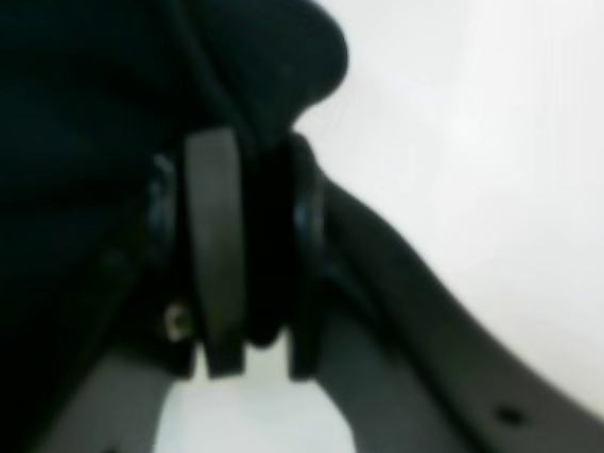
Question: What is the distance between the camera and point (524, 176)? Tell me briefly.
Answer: Depth: 236 mm.

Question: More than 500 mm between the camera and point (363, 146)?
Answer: No

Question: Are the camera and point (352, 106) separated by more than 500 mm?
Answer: No

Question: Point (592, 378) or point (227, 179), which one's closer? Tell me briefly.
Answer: Point (227, 179).

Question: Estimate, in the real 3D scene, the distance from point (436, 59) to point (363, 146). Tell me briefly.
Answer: Roughly 46 mm in a straight line.

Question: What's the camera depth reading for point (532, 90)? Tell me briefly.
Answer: Estimated at 239 mm.

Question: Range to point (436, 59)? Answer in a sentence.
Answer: I'd say 226 mm.

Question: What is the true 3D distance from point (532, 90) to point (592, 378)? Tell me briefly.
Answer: Just about 117 mm.

